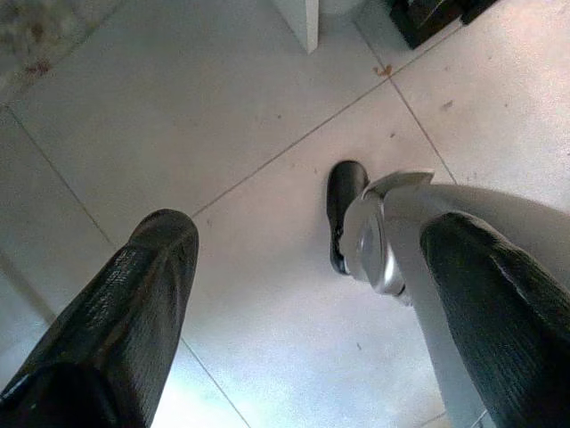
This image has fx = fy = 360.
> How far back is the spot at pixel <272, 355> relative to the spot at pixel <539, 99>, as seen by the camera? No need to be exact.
The additional distance from the camera to the spot at pixel <272, 355>, beyond the spot at pixel <539, 99>, is 108 mm.
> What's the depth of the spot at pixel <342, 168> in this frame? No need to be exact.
The distance between the lens and the spot at pixel <342, 168> is 600 mm.
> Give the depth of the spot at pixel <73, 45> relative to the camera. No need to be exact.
From the viewpoint of this photo, the spot at pixel <73, 45> is 612 mm away.
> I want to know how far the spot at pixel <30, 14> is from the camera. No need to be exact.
In camera coordinates, the spot at pixel <30, 14> has a depth of 609 mm.
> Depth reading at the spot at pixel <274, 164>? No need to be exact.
The spot at pixel <274, 164> appears at a camera distance of 618 mm.
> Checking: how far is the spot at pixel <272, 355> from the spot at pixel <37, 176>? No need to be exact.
The straight-line distance between the spot at pixel <272, 355> and the spot at pixel <37, 176> is 539 mm.
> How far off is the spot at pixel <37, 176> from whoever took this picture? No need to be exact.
The estimated depth of the spot at pixel <37, 176> from the camera is 653 mm.
